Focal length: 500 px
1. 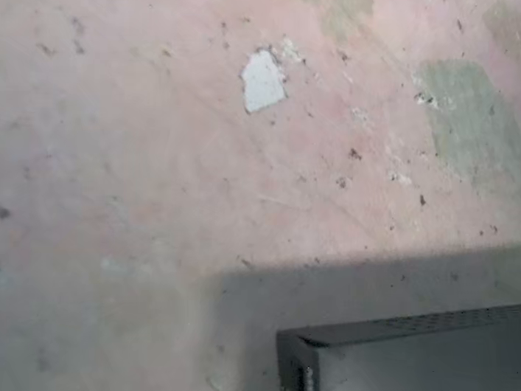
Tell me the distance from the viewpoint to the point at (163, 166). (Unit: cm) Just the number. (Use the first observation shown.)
11.2
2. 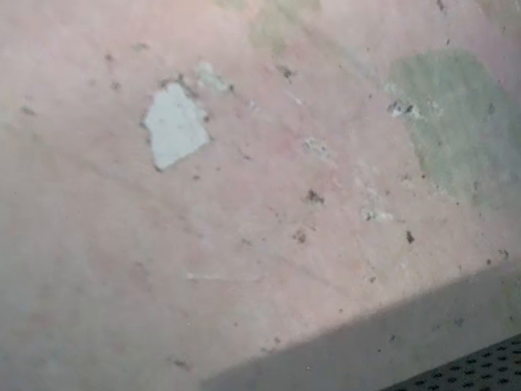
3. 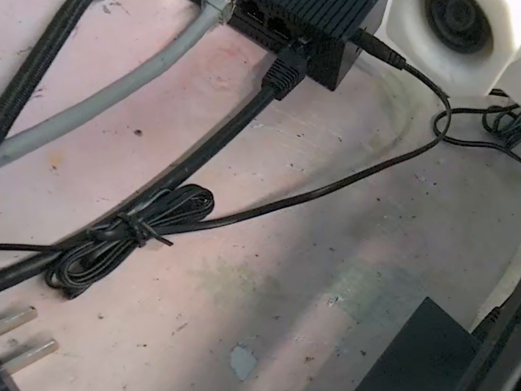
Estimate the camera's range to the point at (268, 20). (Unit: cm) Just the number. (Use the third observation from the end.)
12.3
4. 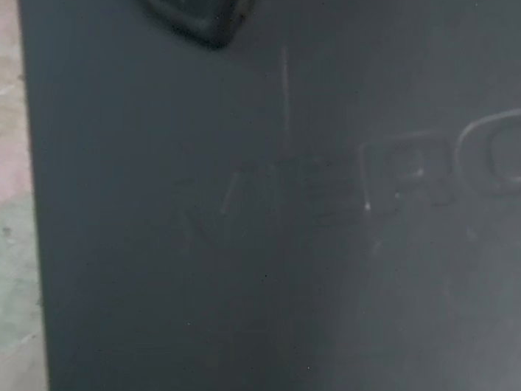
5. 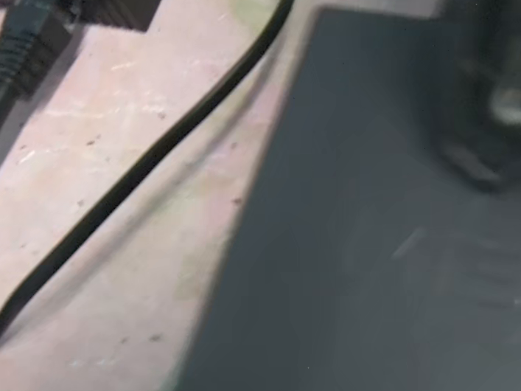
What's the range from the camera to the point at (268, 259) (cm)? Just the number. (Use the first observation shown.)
11.8
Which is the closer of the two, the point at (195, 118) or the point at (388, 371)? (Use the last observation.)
point at (388, 371)
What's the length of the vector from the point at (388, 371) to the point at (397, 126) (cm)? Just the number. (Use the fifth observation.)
5.0
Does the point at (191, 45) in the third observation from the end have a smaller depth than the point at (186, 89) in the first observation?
no
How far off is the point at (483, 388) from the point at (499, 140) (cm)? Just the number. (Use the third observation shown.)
23.1
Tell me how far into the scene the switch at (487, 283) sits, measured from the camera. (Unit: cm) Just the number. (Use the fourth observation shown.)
7.8
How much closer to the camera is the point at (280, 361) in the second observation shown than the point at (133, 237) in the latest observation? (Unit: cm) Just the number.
5.2
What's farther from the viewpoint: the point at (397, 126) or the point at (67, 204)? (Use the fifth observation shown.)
point at (67, 204)
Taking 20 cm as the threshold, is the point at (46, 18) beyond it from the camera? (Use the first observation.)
no
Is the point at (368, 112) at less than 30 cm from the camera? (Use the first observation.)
yes
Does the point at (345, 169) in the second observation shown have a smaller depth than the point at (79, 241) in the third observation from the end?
yes
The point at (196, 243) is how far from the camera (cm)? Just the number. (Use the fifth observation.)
14.1
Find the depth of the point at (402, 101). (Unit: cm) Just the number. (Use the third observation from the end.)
28.8
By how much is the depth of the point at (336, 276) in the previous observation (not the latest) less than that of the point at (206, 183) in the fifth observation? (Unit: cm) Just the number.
6.2
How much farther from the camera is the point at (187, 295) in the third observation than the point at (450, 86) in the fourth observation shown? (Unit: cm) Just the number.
12.5
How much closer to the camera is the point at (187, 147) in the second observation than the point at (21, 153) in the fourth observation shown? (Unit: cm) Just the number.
4.7
